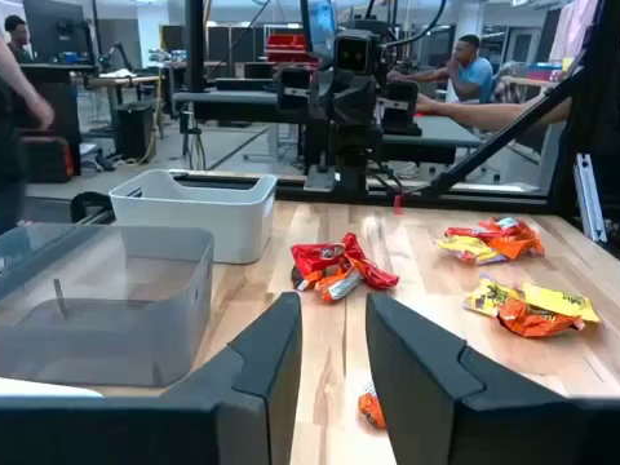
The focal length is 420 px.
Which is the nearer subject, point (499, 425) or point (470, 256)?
point (499, 425)

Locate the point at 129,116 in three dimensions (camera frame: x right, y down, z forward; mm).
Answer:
(-1784, -1144, 4080)

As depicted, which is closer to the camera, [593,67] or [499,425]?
[499,425]

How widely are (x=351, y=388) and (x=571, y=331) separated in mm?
236

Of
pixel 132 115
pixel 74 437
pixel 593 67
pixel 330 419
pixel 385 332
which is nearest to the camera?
pixel 74 437

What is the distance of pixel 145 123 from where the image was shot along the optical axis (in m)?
4.157

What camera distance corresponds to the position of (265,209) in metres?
0.522

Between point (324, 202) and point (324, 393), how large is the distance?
0.465m

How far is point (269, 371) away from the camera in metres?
0.065

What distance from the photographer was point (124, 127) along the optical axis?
4.103 metres

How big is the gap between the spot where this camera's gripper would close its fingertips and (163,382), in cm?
25.6

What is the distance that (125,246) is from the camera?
0.404 metres

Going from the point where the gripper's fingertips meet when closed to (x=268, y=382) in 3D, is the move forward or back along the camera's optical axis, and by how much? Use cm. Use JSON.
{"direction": "back", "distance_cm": 4.8}

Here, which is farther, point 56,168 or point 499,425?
point 56,168

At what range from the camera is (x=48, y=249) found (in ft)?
1.316

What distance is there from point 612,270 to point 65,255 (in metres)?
0.640

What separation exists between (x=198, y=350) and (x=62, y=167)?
3.963 metres

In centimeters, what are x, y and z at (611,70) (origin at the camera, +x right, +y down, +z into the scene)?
(44.7, -24.0, 63.0)

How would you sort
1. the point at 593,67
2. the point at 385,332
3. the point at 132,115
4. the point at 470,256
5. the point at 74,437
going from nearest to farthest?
the point at 74,437, the point at 385,332, the point at 470,256, the point at 593,67, the point at 132,115

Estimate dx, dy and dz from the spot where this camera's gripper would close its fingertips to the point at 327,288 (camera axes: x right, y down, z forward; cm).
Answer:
(1.1, 3.9, 32.9)

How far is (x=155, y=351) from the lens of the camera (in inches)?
11.94

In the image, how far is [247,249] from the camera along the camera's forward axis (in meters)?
0.507

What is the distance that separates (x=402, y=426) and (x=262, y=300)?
0.367m

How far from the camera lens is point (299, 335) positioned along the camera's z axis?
8.8 cm

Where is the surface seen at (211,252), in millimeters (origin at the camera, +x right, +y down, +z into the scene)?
(-91, 19, 384)

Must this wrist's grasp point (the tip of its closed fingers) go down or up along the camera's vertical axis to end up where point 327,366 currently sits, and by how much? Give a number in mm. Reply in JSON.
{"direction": "down", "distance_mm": 91}

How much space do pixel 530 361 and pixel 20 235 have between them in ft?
1.574
